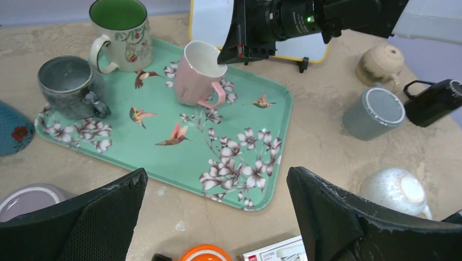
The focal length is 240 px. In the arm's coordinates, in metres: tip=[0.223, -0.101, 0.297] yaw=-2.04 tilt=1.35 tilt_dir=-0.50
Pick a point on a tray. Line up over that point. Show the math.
Tray: at (218, 161)
Where the gripper would land: (199, 229)
Gap right in the image ≈ 0.027 m
Gap up in the image ≈ 0.122 m
Image right, in the arm's axes = (cos(yaw), sin(yaw)) = (cos(-2.04), sin(-2.04)) = (-0.452, -0.892)
Image up, in the arm's axes = (-sin(yaw), cos(yaw)) = (0.892, -0.452)
Move = gap right × image right + gap up × image up = 0.027 × (-0.452, -0.892) + 0.122 × (0.892, -0.452) = (0.097, -0.079) m
Target = tip + move = (0.223, -0.101) + (0.097, -0.079) = (0.320, -0.180) m
Distance to move = √(0.097² + (-0.079)²) = 0.125 m
Lined up before moving (within 0.02 m)? 0.125 ≥ 0.02, so no
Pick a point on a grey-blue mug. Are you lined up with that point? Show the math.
Grey-blue mug: at (71, 81)
Where the gripper would land: (199, 229)
Gap right in the image ≈ -0.237 m
Gap up in the image ≈ 0.216 m
Image right, in the arm's axes = (cos(yaw), sin(yaw)) = (cos(-2.04), sin(-2.04)) = (-0.452, -0.892)
Image up, in the arm's axes = (-sin(yaw), cos(yaw)) = (0.892, -0.452)
Move = gap right × image right + gap up × image up = -0.237 × (-0.452, -0.892) + 0.216 × (0.892, -0.452) = (0.300, 0.114) m
Target = tip + move = (0.223, -0.101) + (0.300, 0.114) = (0.523, 0.013) m
Distance to move = √(0.300² + 0.114²) = 0.321 m
Lined up (within 0.02 m)? 0.321 ≥ 0.02, so no
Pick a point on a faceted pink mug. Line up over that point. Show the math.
Faceted pink mug: at (193, 77)
Where the gripper would land: (199, 229)
Gap right in the image ≈ -0.035 m
Gap up in the image ≈ 0.228 m
Image right, in the arm's axes = (cos(yaw), sin(yaw)) = (cos(-2.04), sin(-2.04)) = (-0.452, -0.892)
Image up, in the arm's axes = (-sin(yaw), cos(yaw)) = (0.892, -0.452)
Move = gap right × image right + gap up × image up = -0.035 × (-0.452, -0.892) + 0.228 × (0.892, -0.452) = (0.219, -0.072) m
Target = tip + move = (0.223, -0.101) + (0.219, -0.072) = (0.442, -0.173) m
Distance to move = √(0.219² + (-0.072)²) = 0.231 m
Lined up before moving (within 0.02 m)? 0.231 ≥ 0.02, so no
